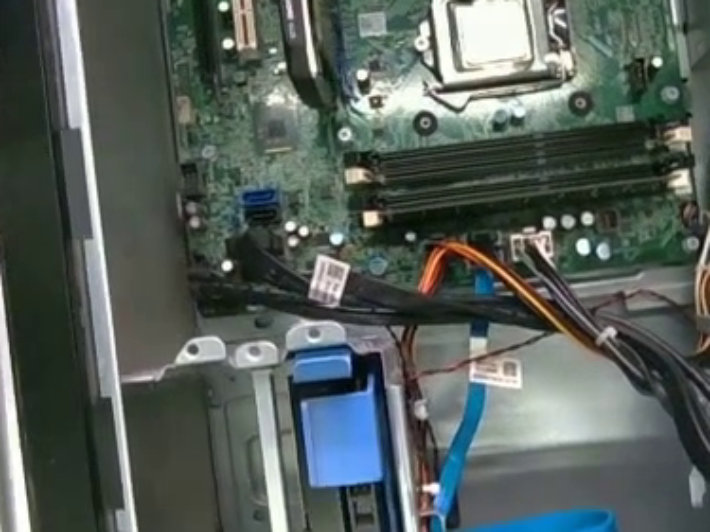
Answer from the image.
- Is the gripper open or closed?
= No gripper can be clearly made out in the photo, so it isn't possible to tell.
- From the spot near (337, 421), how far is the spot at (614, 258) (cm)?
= 19.2
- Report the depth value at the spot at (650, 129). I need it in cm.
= 35.0
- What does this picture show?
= It shows the inside of an opened desktop computer, with its circuit board, cables and metal case.
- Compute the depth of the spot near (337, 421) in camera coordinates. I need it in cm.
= 22.2
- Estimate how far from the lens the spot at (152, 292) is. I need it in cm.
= 29.7
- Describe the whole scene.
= The inside of an open metal computer case is seen from above, with a green circuit board across the top holding a square processor in its socket and long dark memory slots. Bundles of black, orange and yellow wires run across the middle, and a flat blue cable runs down toward the bottom. At the lower left of the middle, a blue plastic piece sits in a metal bay, next to bare grey metal.
